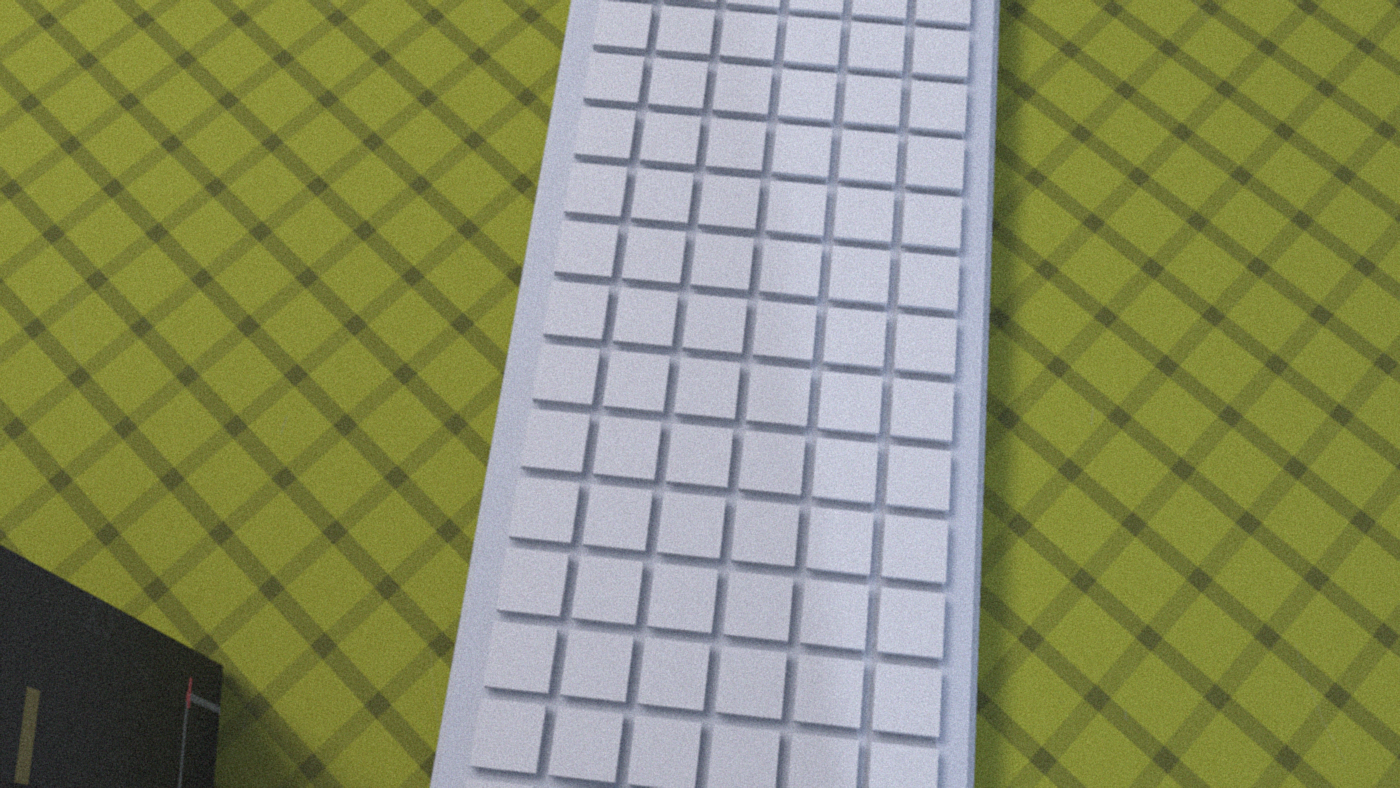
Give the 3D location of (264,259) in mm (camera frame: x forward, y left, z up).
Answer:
(390, 128, 39)

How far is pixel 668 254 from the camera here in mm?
368

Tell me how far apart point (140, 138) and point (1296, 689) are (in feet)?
1.194

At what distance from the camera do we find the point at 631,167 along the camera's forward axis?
383 millimetres

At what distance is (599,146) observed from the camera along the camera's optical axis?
0.382m

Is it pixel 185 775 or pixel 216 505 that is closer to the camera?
pixel 185 775

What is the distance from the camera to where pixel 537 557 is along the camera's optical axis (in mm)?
337

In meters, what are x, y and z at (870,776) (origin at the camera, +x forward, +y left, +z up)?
(0.316, -0.040, -0.091)

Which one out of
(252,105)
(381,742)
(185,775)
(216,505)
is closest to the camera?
(185,775)

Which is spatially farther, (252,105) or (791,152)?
(252,105)

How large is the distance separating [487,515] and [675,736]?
0.075m

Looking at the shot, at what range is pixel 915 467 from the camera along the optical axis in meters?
0.345

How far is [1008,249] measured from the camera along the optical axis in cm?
38.9

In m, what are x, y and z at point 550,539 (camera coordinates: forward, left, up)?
(0.338, 0.038, -0.037)

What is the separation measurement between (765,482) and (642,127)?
115mm

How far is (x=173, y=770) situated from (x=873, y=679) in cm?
16.6

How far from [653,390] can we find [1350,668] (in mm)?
194

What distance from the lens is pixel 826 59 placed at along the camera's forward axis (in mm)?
392

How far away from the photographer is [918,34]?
0.395 m

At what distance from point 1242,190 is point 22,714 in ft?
1.131

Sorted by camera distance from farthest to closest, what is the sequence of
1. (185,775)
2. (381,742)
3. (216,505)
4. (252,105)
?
1. (252,105)
2. (216,505)
3. (381,742)
4. (185,775)

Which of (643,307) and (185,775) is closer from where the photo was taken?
(185,775)

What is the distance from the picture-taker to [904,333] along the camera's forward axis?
14.13 inches
